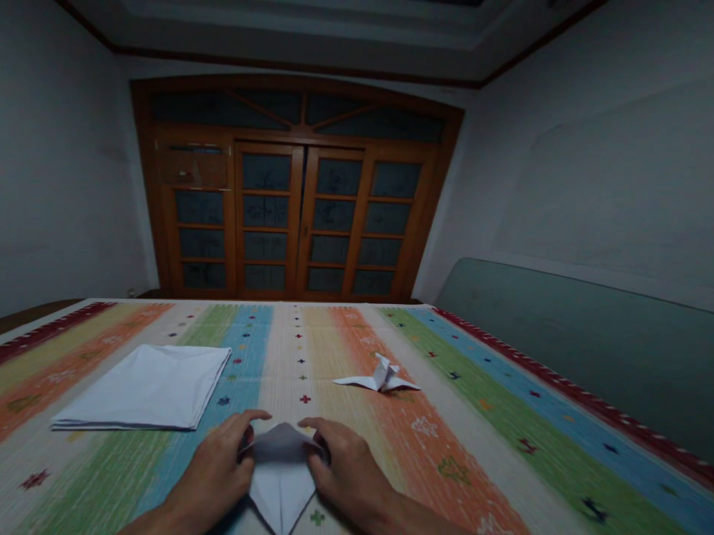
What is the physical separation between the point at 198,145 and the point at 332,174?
1.09 meters

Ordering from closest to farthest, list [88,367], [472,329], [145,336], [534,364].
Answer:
[88,367] < [145,336] < [534,364] < [472,329]

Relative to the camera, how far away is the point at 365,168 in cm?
201.5

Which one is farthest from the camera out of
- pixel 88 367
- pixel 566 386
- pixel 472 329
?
pixel 472 329

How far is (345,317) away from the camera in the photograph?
82.0 cm

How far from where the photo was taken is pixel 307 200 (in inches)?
81.38

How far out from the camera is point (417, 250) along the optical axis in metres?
2.58

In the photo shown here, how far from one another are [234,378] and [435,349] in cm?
53.8

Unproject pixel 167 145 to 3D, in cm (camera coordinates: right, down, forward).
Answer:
(-144.0, -125.2, 151.4)

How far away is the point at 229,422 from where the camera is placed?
0.940 ft

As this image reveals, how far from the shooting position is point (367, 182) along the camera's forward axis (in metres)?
2.07

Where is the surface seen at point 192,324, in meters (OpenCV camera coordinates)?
(-0.490, 0.229, 0.605)

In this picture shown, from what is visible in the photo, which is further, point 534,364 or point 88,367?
point 534,364

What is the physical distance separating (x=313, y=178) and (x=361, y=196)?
467 millimetres

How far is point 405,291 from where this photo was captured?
8.995 ft

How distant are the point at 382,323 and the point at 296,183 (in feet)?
5.91

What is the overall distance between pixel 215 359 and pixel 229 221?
6.417ft

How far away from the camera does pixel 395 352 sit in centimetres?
65.4

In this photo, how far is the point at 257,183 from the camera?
1.83 meters

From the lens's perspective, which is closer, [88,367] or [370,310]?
[88,367]

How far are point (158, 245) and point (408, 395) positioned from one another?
2.55m

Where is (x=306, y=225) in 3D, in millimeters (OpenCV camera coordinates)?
(-473, -515, 2102)
